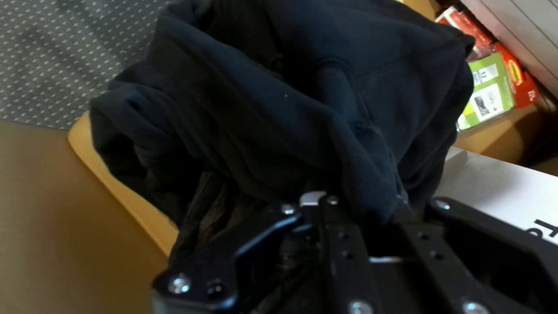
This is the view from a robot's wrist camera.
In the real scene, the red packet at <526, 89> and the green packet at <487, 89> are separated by 90mm, point to point.
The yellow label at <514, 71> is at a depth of 452mm.
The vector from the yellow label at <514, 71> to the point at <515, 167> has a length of 188mm.
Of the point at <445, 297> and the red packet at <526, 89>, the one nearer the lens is the point at <445, 297>.
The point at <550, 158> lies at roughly 415mm from the camera.
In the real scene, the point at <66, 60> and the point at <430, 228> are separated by 1100mm, point to point.
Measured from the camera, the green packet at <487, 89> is 416mm away.
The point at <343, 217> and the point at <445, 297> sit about 48mm from each other.
